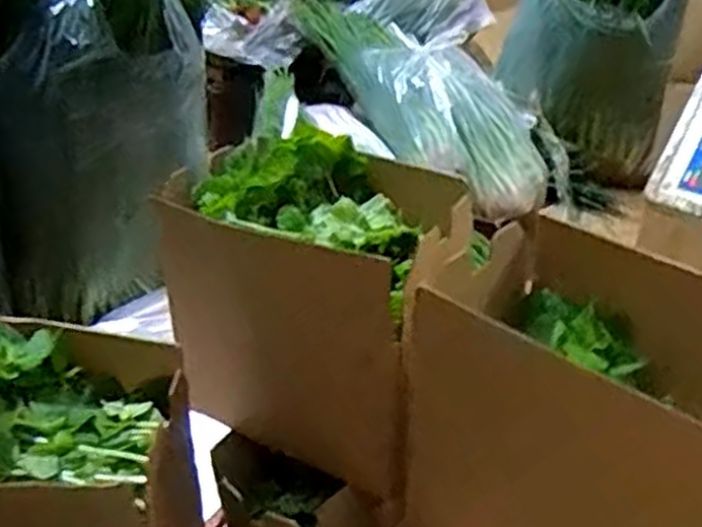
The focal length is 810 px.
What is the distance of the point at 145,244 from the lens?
1.091 m

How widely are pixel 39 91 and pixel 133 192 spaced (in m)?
0.260

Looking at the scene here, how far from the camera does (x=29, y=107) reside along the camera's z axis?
1.043m

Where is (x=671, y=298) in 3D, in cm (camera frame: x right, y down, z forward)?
(25.8, 2.8, 65.3)

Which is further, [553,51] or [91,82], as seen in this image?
[553,51]

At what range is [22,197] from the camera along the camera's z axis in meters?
1.194

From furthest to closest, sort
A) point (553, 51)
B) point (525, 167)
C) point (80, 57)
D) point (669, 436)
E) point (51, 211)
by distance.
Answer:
1. point (553, 51)
2. point (525, 167)
3. point (51, 211)
4. point (80, 57)
5. point (669, 436)

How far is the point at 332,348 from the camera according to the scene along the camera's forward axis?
2.263 ft

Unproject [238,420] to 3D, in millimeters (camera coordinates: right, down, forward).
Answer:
(-111, 155, 798)

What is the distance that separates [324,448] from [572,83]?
111.8 centimetres

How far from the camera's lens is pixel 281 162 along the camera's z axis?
2.368 ft

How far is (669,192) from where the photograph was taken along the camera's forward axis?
0.749 meters

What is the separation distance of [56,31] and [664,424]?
79.6cm

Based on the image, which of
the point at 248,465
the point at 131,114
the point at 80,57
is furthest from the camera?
the point at 131,114

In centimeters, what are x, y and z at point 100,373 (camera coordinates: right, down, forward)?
(-22.4, 9.8, 72.1)

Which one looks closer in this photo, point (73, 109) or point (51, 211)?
point (73, 109)

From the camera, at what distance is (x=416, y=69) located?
59.68 inches

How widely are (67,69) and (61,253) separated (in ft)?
1.269

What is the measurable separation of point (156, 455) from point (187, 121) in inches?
25.30

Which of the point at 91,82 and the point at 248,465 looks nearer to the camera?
the point at 248,465

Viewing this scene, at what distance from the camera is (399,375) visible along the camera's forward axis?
655 millimetres

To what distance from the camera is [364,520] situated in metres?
0.771

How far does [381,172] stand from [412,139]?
75.1 cm
